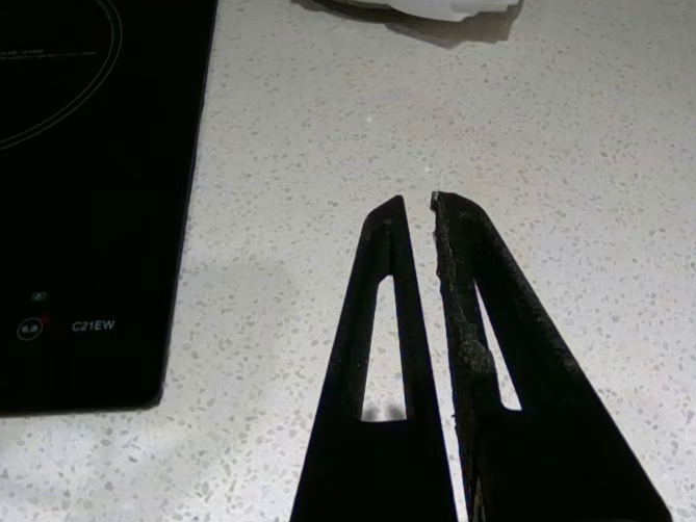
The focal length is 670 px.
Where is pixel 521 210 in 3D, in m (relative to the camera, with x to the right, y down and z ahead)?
(0.093, -0.027, 0.352)

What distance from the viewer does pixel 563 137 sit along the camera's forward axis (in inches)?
14.86

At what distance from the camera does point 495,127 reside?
385mm

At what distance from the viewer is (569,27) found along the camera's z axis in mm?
429

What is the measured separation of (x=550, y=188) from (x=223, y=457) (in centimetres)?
21.5

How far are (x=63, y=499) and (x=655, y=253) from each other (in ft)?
0.972

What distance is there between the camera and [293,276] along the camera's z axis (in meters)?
0.338

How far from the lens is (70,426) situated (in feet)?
0.993

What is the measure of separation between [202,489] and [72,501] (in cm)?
5.4

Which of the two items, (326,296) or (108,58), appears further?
(108,58)

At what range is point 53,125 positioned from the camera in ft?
1.321

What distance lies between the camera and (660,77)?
400mm

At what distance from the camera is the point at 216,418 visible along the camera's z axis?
30.0cm

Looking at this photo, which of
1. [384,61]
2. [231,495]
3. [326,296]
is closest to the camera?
[231,495]

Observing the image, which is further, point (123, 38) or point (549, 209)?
point (123, 38)

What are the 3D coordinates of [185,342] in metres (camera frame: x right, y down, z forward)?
(-0.076, 0.038, 0.321)

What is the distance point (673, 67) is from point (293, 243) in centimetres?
26.3

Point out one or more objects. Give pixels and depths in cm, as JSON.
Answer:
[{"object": "counter", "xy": [645, 223], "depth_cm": 34.3}]
